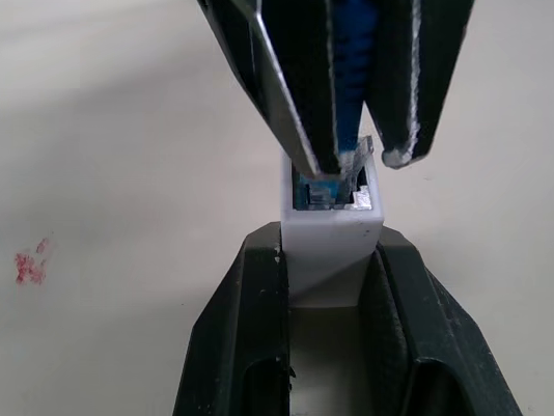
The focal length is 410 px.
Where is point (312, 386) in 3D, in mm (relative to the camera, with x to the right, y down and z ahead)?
(7, 38, 86)

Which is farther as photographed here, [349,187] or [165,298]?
[165,298]

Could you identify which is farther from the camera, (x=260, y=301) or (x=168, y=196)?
(x=168, y=196)

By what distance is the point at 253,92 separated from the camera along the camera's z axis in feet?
0.210

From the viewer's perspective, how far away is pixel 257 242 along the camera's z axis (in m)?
0.079

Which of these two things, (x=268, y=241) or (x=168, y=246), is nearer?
(x=268, y=241)

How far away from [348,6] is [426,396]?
58 millimetres

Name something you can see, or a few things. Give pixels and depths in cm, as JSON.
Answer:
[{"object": "white coupler", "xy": [332, 227], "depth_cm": 7.2}]

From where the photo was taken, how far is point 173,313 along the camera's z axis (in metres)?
0.100

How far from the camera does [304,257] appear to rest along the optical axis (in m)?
0.079

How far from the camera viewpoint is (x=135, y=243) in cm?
11.3

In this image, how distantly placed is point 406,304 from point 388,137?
0.088 ft

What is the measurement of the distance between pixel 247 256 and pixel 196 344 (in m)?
0.018

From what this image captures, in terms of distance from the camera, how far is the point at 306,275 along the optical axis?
8.2 centimetres

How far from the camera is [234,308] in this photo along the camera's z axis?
6.7 centimetres

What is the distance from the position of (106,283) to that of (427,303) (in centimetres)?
7.9

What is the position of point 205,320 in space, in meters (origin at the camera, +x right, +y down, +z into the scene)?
(-0.012, 0.018, 0.067)

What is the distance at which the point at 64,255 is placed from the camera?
0.112 meters
